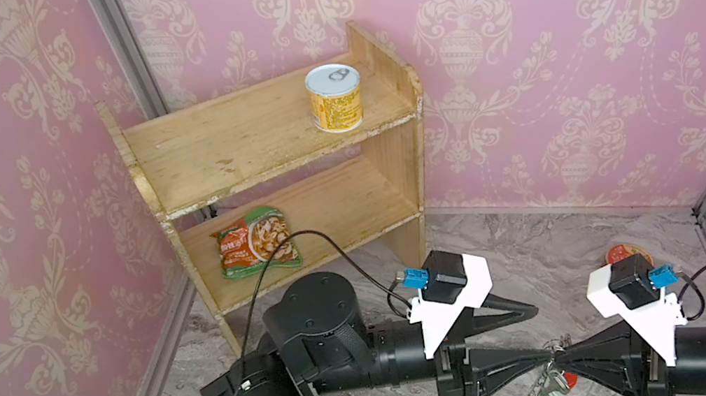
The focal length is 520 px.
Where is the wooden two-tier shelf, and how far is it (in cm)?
(263, 187), 68.9 cm
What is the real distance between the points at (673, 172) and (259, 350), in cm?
106.1
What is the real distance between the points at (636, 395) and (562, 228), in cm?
77.8
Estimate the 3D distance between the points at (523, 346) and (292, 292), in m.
0.684
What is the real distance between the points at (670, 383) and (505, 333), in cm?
59.5
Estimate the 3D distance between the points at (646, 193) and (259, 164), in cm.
92.5
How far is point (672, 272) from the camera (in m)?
0.387
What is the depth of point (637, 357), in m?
0.429
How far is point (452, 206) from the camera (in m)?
1.266
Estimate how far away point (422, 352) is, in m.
0.438
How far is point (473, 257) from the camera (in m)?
0.400
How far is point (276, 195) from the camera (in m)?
0.975
